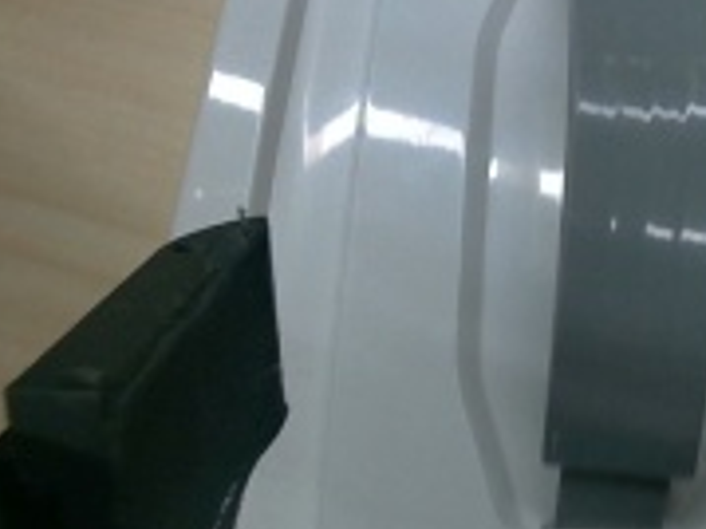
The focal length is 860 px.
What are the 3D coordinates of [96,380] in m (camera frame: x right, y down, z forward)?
(-0.019, 0.009, 0.071)

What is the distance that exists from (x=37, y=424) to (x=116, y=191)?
140mm

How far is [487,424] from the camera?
0.161 metres

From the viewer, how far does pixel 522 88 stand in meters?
0.179

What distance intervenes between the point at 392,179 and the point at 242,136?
3.4 cm

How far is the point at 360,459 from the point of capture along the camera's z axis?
0.546 ft

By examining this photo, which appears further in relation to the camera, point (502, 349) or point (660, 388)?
point (502, 349)

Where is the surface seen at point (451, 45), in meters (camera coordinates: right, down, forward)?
(0.022, -0.048, 0.186)

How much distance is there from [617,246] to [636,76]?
2.7 cm

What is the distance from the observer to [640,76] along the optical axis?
0.126 m

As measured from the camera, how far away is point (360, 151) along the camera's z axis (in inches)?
7.33

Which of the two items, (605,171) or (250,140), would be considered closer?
(605,171)

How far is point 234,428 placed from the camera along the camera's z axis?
0.088m

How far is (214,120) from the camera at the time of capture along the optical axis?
0.193 meters

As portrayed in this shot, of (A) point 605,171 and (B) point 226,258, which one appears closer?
(B) point 226,258

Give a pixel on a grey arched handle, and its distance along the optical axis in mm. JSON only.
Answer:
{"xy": [640, 219], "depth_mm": 123}

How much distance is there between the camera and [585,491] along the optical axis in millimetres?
136
